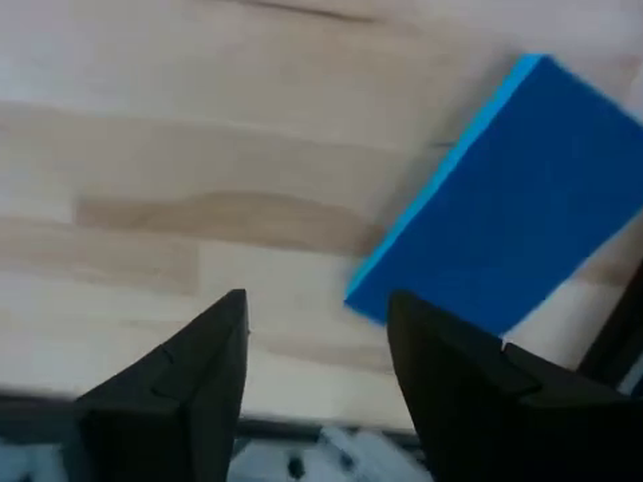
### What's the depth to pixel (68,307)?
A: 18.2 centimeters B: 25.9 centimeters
A

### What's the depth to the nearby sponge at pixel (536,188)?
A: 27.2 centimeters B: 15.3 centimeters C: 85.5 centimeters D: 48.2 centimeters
B

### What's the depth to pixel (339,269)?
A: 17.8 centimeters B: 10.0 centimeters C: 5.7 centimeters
A

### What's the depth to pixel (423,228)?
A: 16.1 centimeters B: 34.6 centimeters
A

